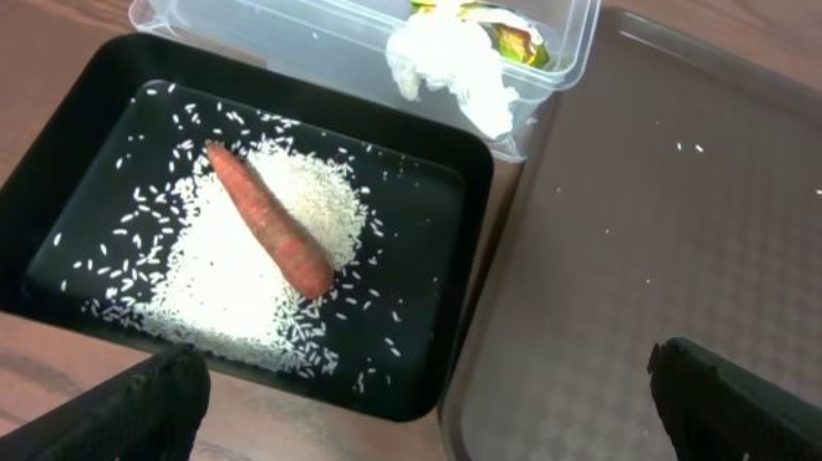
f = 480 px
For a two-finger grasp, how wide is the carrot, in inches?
1.0

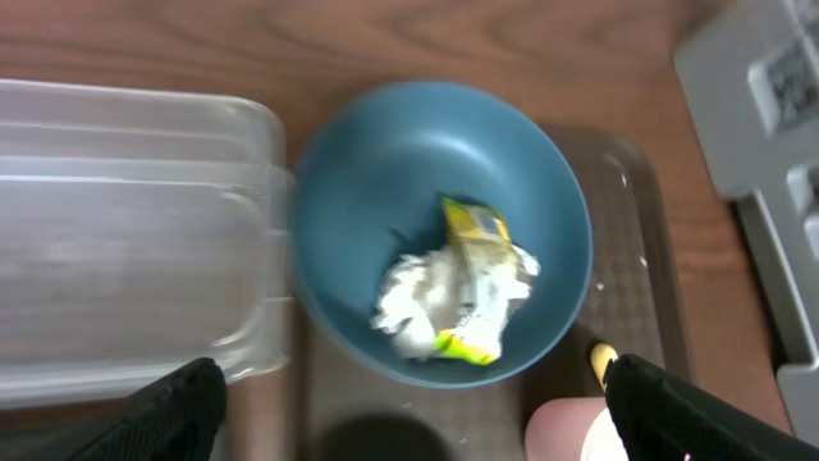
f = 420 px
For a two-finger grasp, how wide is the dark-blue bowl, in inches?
7.8

